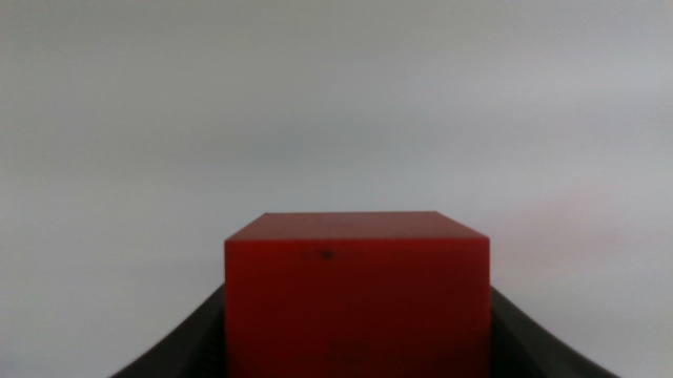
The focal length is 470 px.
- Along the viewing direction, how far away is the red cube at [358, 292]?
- about 4 inches
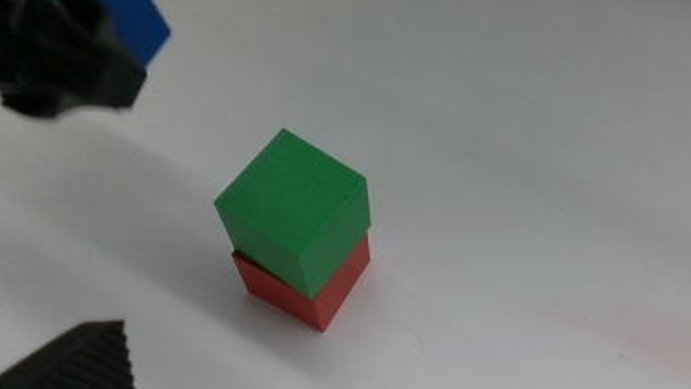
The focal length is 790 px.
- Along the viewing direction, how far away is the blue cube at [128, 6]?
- about 14 inches
